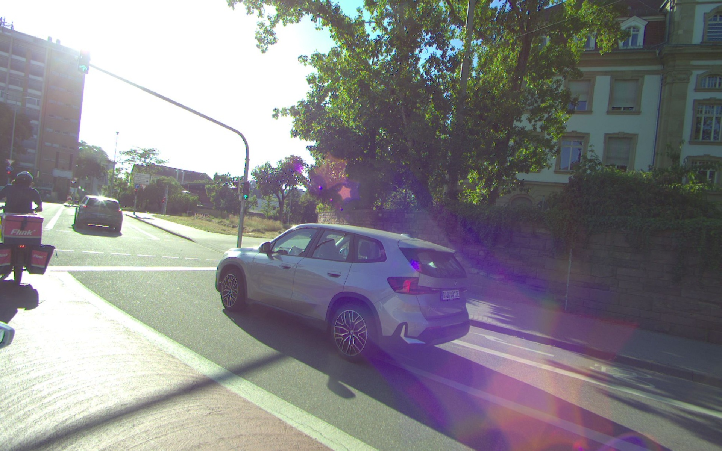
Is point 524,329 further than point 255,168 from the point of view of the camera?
No

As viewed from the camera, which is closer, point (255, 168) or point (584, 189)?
point (584, 189)

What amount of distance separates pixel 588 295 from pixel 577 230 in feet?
5.16

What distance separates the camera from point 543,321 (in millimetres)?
8384

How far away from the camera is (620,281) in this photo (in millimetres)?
8866

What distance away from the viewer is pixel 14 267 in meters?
5.75

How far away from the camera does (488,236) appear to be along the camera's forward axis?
11102 millimetres

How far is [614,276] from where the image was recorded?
8940 millimetres

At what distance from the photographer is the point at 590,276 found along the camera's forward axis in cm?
926

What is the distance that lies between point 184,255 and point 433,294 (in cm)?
1209

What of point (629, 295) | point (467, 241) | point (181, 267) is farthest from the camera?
point (467, 241)

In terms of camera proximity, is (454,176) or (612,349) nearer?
(612,349)

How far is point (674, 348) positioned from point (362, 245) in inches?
268

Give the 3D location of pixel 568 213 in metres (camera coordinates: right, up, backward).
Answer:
(5.30, 0.55, -9.58)

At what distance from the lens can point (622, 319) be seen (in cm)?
877

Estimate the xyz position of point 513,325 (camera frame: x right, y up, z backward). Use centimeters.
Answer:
(312, -179, -767)

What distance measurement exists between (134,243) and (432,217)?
12111 millimetres

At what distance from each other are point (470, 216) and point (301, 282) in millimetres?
7715

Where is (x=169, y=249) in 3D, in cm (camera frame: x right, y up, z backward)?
(-784, -53, -1505)

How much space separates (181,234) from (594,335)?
23111mm

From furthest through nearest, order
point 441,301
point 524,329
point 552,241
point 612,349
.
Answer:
point 552,241 → point 524,329 → point 612,349 → point 441,301

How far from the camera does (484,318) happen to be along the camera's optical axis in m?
8.06

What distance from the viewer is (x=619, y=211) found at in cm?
917
